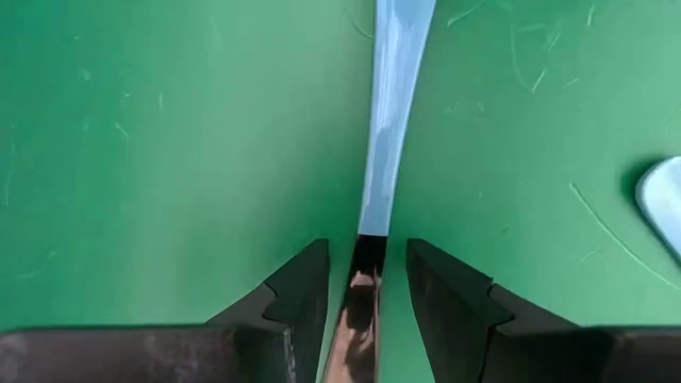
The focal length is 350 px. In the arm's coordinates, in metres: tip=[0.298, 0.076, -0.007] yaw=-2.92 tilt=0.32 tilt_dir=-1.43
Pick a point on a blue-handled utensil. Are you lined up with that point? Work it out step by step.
Blue-handled utensil: pixel (393, 117)
Going straight down, the gripper lands at: (375, 255)
Gap right in the picture: about 0.004 m
Gap up in the picture: about 0.042 m
Picture right, in the arm's axes = (cos(yaw), sin(yaw)) = (cos(-2.92), sin(-2.92)) = (-0.976, -0.220)
Picture up, in the arm's axes = (-sin(yaw), cos(yaw)) = (0.220, -0.976)
Move = gap right * picture right + gap up * picture up = 0.004 * (-0.976, -0.220) + 0.042 * (0.220, -0.976) = (0.005, -0.042) m
Goal = tip + move = (0.298, 0.076) + (0.005, -0.042) = (0.303, 0.034) m
Length of the move = sqrt(0.005^2 + (-0.042)^2) = 0.042 m
Lined up (within 0.02 m)? 0.042 >= 0.02, so no
